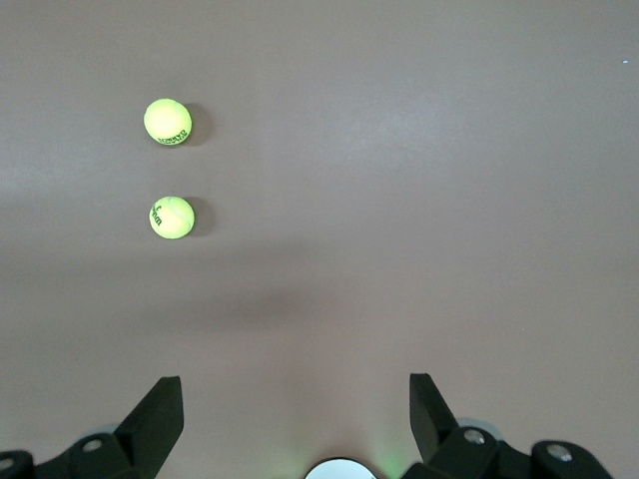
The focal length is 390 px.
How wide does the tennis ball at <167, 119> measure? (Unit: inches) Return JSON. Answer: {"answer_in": 3}
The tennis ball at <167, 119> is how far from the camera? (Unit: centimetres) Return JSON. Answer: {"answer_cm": 57}
